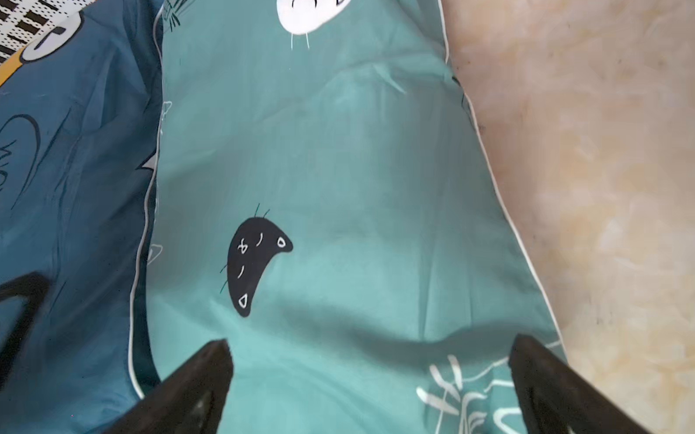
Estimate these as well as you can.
<question>how far is pixel (446, 139) from pixel (369, 62) in real life
Measure in meters.</question>
<answer>Roughly 0.079 m.</answer>
<question>Tell me the distance between pixel (435, 104) and pixel (594, 383). Measure in meters.</question>
<answer>About 0.214 m, straight-line.</answer>
<question>How far does the camera sit from pixel (564, 222) (meters)?</question>
<answer>It's roughly 0.223 m from the lens.</answer>
<question>Pixel (369, 62): more than 0.091 m from the lens or not?</question>
<answer>yes</answer>
<question>Where along the depth axis is pixel (383, 155), counting from the camera (meters)?</question>
<answer>I'd say 0.192 m.</answer>
<question>What's the range from the camera to pixel (435, 104) (meters)?</question>
<answer>Close to 0.197 m.</answer>
